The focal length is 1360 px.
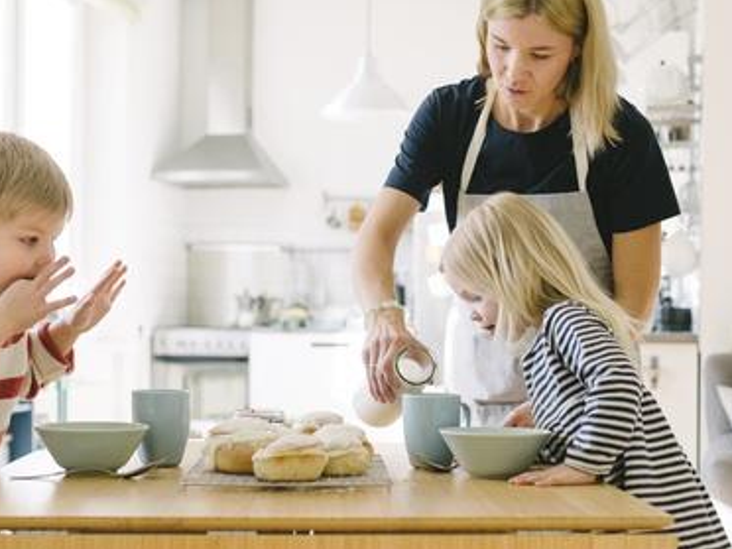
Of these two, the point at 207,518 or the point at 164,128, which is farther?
the point at 164,128

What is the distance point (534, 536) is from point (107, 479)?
1.76 feet

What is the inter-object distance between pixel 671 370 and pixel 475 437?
9.83 ft

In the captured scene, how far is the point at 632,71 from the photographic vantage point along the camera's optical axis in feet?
22.1

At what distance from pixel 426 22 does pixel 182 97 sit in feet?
4.58

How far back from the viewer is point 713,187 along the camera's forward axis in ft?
14.3

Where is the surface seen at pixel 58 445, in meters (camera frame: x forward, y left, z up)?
(1.58, 0.35, -0.20)

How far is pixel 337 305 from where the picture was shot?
24.5 feet

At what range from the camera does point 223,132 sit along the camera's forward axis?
24.0ft

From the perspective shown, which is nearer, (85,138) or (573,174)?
(573,174)

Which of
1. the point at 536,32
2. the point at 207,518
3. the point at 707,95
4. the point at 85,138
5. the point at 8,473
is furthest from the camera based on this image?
the point at 85,138

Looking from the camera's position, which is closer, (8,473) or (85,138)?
(8,473)

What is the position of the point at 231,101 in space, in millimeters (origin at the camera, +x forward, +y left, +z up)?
(7339, 723, 931)

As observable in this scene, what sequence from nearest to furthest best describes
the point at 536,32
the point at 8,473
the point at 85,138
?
the point at 8,473
the point at 536,32
the point at 85,138

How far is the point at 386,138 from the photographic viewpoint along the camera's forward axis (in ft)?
24.4

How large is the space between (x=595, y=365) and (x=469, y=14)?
19.6ft

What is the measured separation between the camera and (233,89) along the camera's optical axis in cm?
735

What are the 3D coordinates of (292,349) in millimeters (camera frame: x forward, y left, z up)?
(6922, 374, -380)

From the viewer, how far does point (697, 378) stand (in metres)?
4.40

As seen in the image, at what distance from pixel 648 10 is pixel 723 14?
1.46m

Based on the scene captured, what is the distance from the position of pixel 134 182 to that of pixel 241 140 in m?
0.64

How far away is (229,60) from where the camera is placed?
738 centimetres

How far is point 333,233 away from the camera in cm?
746
